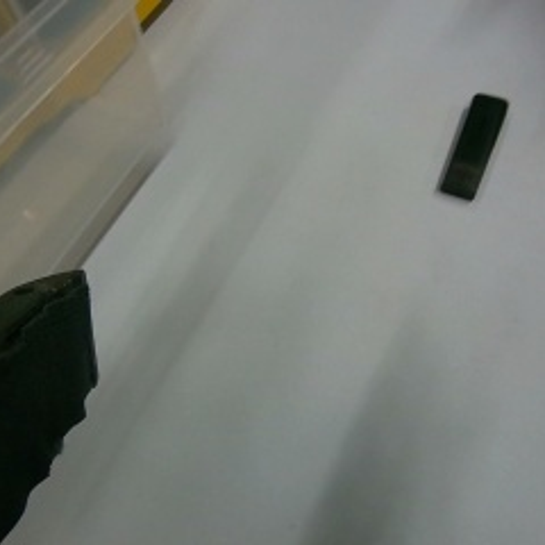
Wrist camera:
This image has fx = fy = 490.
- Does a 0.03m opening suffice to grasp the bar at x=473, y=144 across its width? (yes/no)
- Yes
